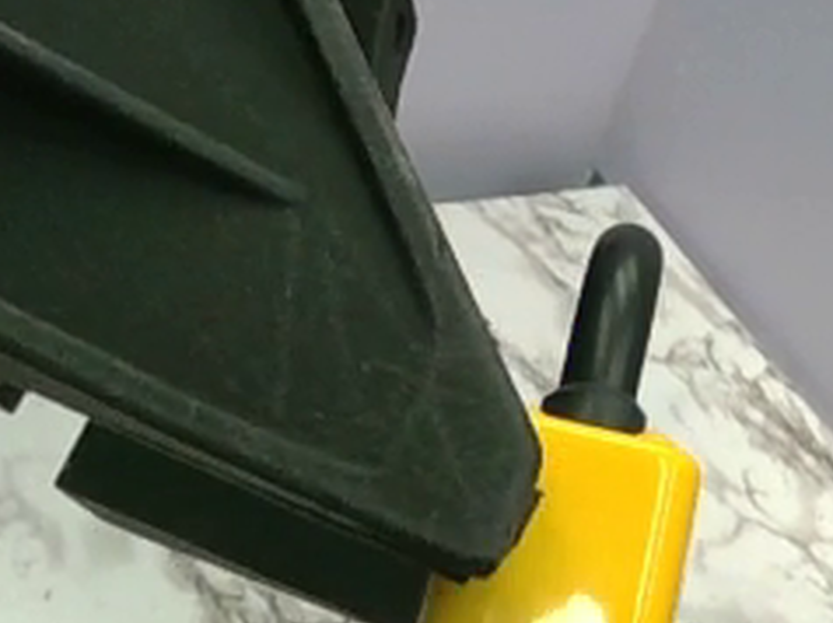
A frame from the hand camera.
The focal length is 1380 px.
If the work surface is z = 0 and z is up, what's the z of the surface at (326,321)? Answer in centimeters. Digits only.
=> 42.7
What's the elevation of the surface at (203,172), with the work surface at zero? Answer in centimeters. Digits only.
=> 43.1
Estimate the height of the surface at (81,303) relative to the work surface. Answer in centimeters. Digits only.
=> 42.2
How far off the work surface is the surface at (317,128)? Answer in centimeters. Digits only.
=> 43.6
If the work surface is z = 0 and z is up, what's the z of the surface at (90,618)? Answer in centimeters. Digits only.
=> 0.0
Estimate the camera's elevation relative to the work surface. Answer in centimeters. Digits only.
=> 50.5
